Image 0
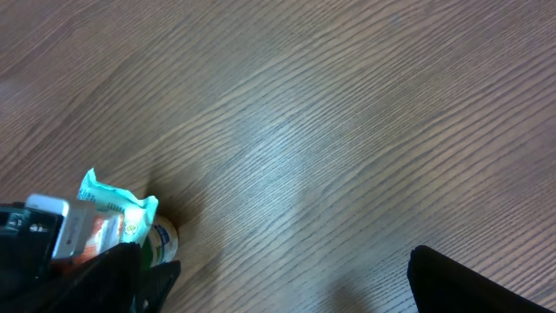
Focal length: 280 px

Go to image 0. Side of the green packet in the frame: left.
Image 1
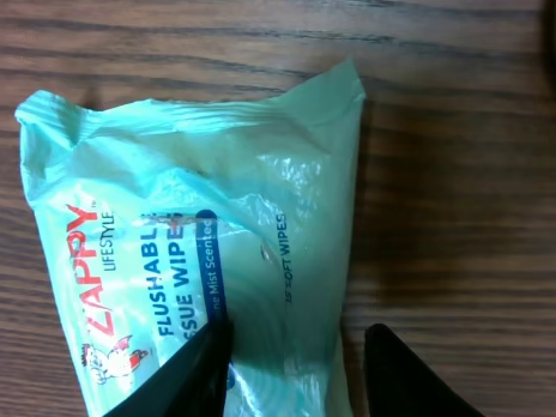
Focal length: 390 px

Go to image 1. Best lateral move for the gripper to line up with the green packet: left.
